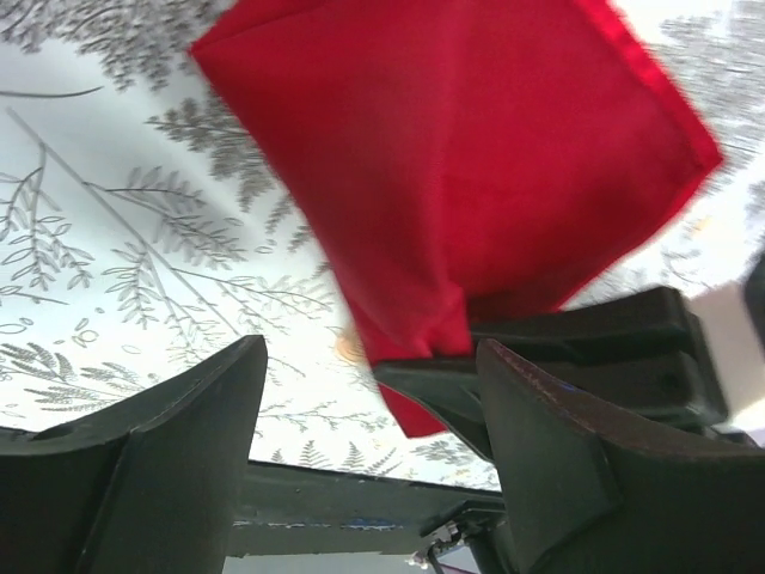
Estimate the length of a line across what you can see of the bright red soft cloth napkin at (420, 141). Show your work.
True size ≈ 12.3 cm
Edges: (302, 210), (623, 24)
Size in pixels = sqrt((623 - 302)^2 + (210 - 24)^2) = 371 px
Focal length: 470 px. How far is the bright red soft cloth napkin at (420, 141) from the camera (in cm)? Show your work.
Depth = focal length * true size / size in pixels = 470 * 12.3 / 371 = 15.6 cm
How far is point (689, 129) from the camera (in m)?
0.194
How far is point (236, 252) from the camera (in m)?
0.169
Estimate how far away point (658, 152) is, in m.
0.199
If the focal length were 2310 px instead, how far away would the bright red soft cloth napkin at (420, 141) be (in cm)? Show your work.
Depth = focal length * true size / size in pixels = 2310 * 12.3 / 371 = 76.6 cm
